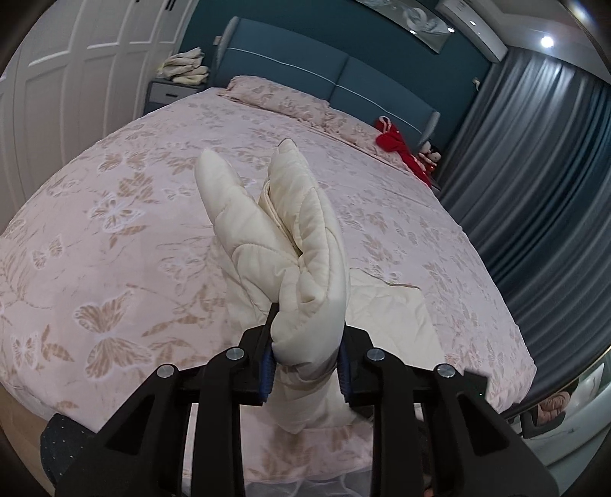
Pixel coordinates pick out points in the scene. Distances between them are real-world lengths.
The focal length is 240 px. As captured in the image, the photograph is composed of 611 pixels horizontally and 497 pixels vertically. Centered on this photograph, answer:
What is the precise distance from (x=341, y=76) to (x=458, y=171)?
4.248 ft

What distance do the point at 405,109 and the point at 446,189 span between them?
0.800 meters

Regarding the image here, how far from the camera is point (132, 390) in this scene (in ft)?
0.551

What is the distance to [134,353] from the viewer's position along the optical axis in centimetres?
20.0

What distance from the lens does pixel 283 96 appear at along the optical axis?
1197mm

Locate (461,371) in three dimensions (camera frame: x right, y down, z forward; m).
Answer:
(0.348, 0.272, 0.391)

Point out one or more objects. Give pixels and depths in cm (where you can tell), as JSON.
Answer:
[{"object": "pink butterfly-print bed", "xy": [114, 267], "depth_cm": 25.6}, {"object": "blue headboard", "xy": [343, 84], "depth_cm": 143.0}, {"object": "garment", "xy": [305, 275]}, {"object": "grey curtains", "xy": [534, 191]}]

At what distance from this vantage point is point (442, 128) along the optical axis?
69.83 inches

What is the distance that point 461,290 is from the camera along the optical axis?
2.132 feet

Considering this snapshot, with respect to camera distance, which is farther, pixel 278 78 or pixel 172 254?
pixel 278 78

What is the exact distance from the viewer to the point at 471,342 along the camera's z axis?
47.7 cm

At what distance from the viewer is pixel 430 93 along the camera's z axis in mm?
1539

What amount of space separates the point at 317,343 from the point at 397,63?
214.9 cm

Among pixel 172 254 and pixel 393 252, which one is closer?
pixel 172 254

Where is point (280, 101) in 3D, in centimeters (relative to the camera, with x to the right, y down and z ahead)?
(-14.8, -87.7, 119.1)

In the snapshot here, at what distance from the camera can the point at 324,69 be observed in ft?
4.437

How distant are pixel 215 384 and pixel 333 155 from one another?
42.39 inches

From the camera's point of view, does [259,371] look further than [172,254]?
No
